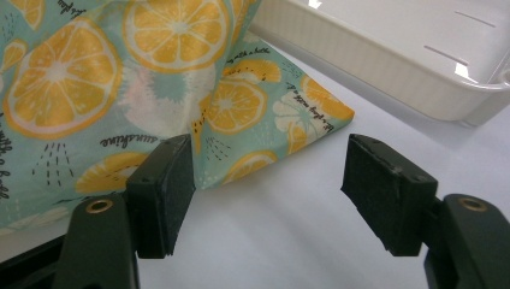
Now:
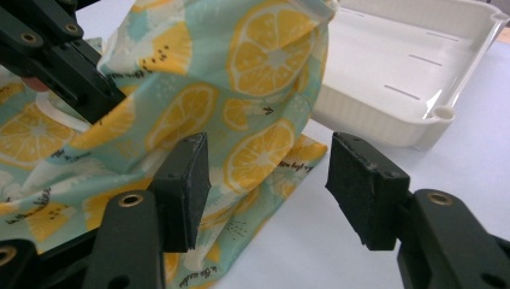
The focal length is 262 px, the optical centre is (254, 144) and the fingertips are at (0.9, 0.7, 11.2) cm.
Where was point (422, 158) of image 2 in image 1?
[470, 136]
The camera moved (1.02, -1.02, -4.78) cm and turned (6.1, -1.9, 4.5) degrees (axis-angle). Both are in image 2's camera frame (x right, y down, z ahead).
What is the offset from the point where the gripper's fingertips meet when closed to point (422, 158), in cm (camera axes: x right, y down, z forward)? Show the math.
In image 1: (470, 136)
Lens distortion: small
Without the rotation = (470, 136) rotated by (-6.1, 1.9, -4.5) degrees = (485, 146)
Shift in x = 485 − 422 = 63 px
Pixels from centre = 485 − 254 = 231 px
Depth = (focal length × move right − pixels from centre × move ahead) ÷ shift = (262 × 1.02 − 231 × (-4.78)) ÷ 63 = (267.24 − (-1104.18)) ÷ 63 = 1371.42 ÷ 63 = 21.8 cm
Right of the camera ≈ 14.2 cm
Down from the camera ≈ 1.2 cm
From the fingertips = (right, down, depth) − fingertips = (14.2, 1.2, 21.8) − (0.9, 0.7, 11.2) = (13.3, 0.5, 10.6) cm
Would the fingertips close on that exact spot? no
